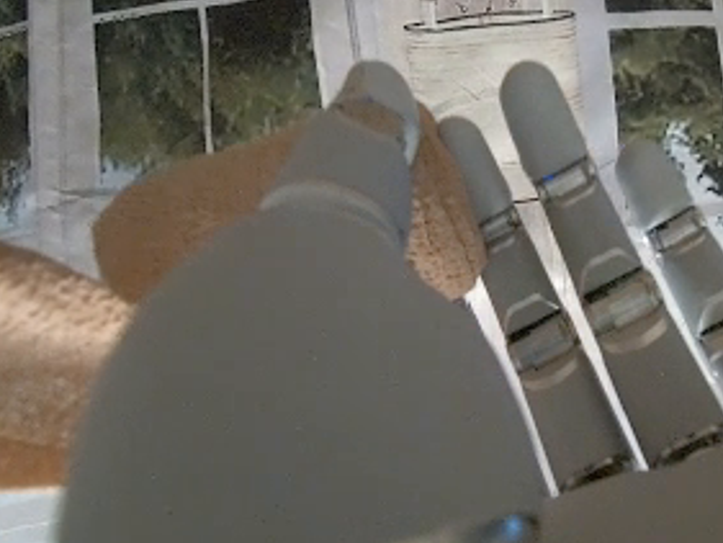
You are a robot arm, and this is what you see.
**What's the camera's distance to the spot at pixel (472, 230)?**
13.3 cm

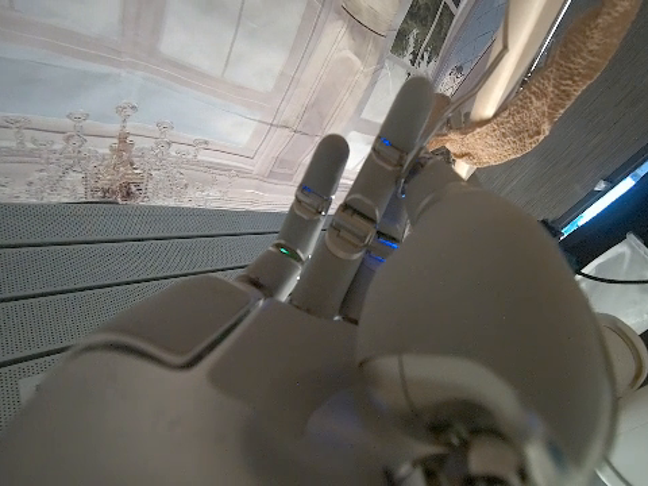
**What's the camera's distance to the spot at pixel (550, 147)?**
150.2 cm

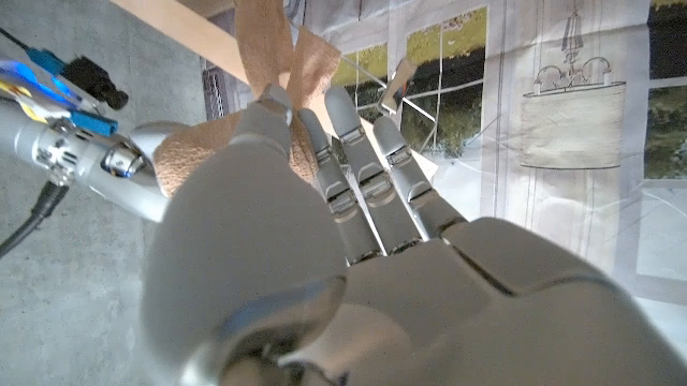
**What's the camera's distance to the spot at pixel (584, 60)?**
34.9 cm

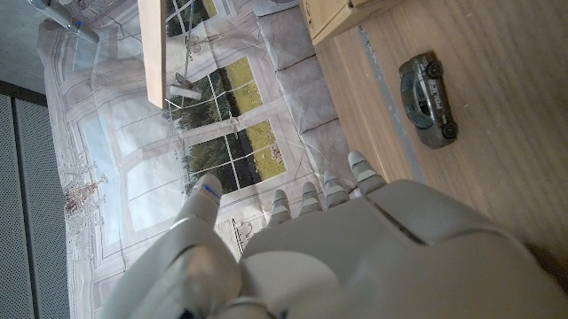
**What's the camera's distance to the spot at pixel (55, 37)?**
70.5 cm

